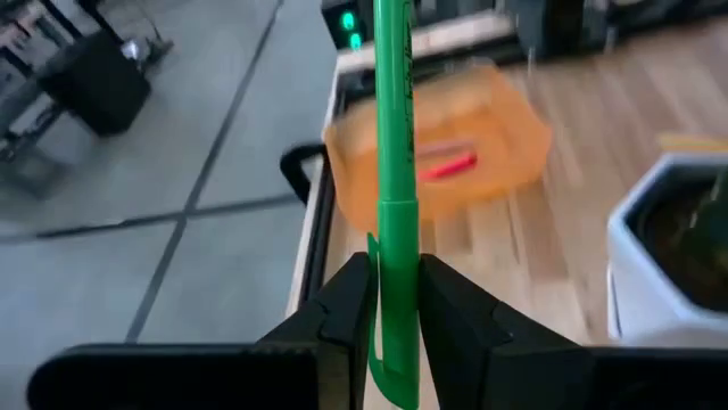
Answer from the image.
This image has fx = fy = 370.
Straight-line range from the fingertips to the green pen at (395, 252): 0.013 m.
